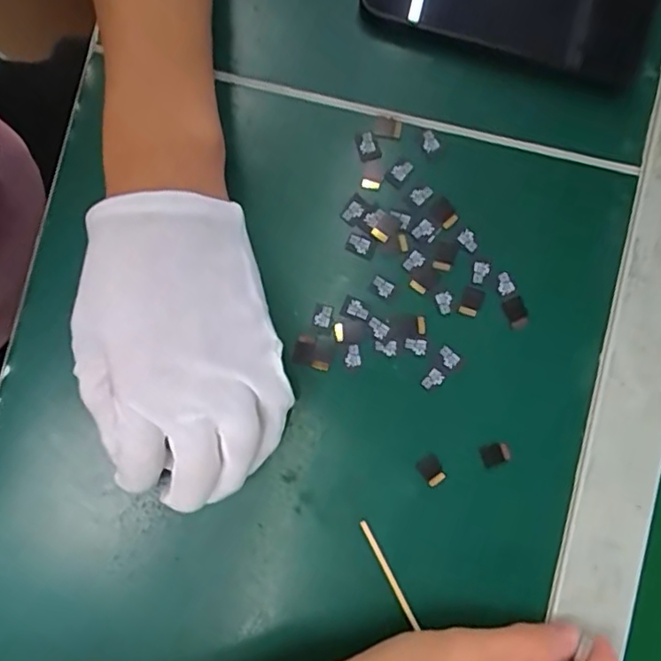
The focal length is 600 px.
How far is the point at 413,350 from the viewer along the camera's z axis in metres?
0.31

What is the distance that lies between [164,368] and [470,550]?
0.582ft

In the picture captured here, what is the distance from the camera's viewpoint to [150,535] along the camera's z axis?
12.18 inches

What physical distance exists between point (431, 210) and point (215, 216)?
11.4 centimetres

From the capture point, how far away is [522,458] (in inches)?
12.12

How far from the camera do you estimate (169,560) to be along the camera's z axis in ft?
1.01

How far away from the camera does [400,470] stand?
308 millimetres

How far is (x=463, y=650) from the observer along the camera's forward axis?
271mm

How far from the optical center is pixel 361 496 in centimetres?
30.7

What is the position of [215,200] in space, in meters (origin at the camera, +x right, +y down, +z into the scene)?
(-0.054, -0.061, 0.283)

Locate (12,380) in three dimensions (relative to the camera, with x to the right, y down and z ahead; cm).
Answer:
(-17.0, 2.7, 32.1)

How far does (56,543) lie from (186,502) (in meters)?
0.09

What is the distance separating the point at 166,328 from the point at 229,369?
0.107 ft

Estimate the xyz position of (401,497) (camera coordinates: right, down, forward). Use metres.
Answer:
(0.036, 0.085, 0.307)

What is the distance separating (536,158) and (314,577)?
9.79 inches

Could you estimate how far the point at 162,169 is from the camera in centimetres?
26.9

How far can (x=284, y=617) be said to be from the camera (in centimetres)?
30.0

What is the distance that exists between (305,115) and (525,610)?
11.04 inches
